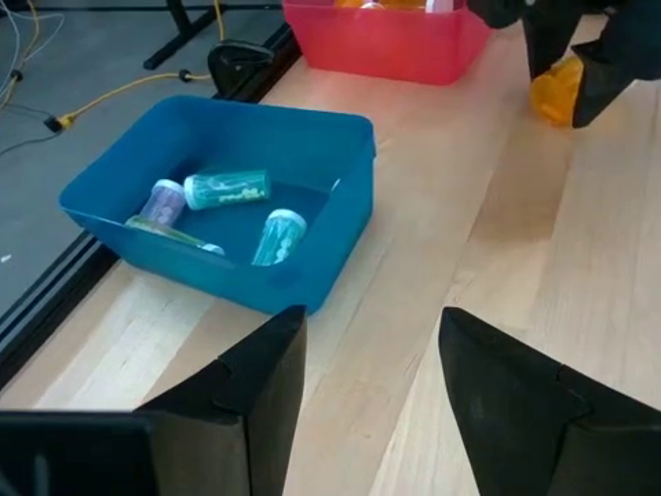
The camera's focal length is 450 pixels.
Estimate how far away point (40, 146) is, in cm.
232.7
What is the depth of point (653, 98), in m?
0.341
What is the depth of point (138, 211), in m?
0.347
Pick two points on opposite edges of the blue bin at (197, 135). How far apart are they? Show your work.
Physical span: about 20.2 cm
Edges: (68, 186), (366, 220)
Span in pixels = sqrt((366 - 68)^2 + (220 - 186)^2) = 300 px
